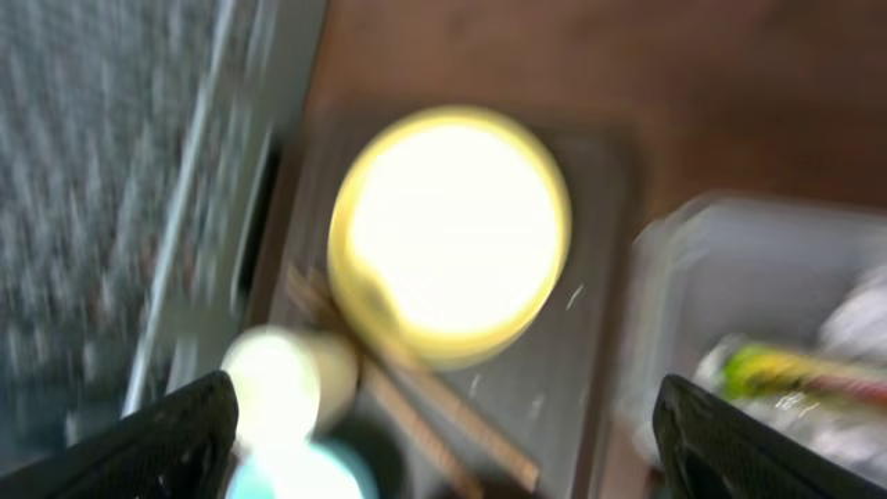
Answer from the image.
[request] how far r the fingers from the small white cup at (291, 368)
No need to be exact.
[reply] It's 23 cm.
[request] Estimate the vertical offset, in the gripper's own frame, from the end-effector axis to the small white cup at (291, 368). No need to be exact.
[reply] It's 12 cm down in the gripper's frame.
